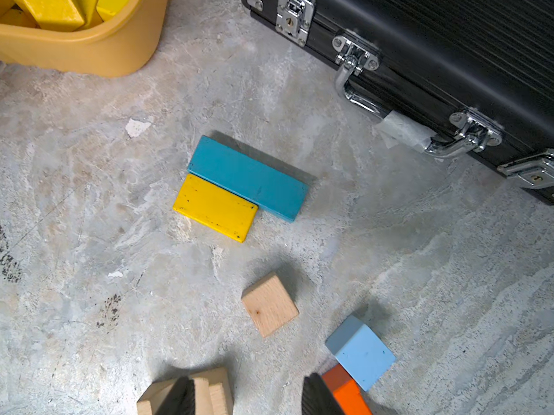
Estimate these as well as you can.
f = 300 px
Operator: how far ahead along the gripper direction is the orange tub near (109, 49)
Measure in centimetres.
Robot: That'd be 17.1 cm.
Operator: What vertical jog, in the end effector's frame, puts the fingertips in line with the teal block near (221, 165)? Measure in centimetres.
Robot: Move the gripper 2.3 cm up.
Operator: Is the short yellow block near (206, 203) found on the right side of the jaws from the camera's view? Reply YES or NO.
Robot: NO.
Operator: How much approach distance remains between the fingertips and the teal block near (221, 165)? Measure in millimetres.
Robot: 159 mm along the approach axis.
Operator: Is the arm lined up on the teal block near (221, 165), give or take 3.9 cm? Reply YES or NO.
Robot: YES.
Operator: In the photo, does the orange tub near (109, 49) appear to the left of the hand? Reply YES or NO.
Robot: YES.
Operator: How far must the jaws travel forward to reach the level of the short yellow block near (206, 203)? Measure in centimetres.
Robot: Around 14.4 cm to go.
